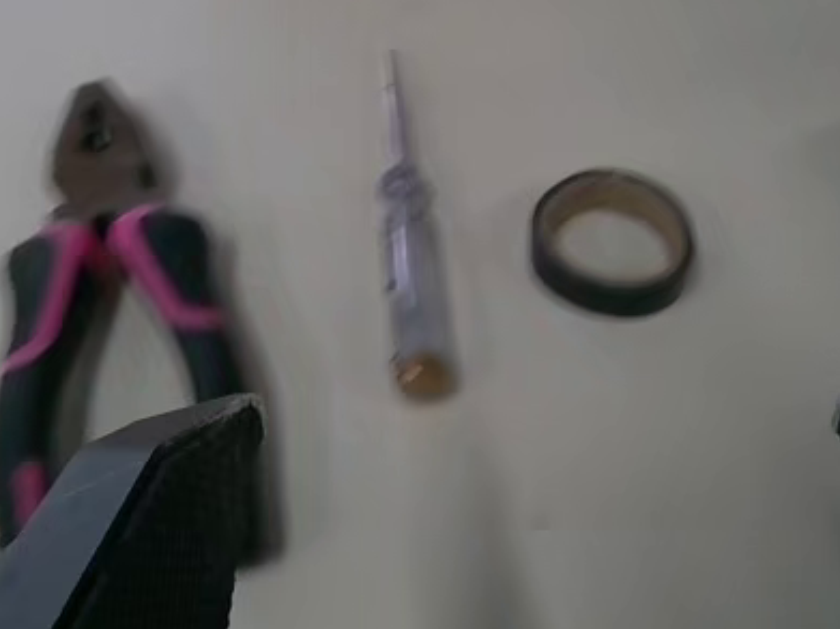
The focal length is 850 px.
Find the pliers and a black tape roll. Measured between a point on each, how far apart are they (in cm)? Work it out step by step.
Pliers: pixel (114, 228), depth: about 20.8 cm
Black tape roll: pixel (615, 192), depth: about 22.9 cm
Difference in the image plane: about 12.8 cm
Depth difference = 22.9 - 20.8 = 2.1 cm
Straight-line distance = sqrt(difference in the image plane^2 + depth difference^2) = sqrt(12.8^2 + 2.1^2) = 13.0 cm
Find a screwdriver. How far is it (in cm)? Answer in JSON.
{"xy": [415, 284], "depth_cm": 20.6}
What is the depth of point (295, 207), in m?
0.230
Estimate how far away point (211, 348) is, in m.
0.190
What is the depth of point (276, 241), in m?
0.224
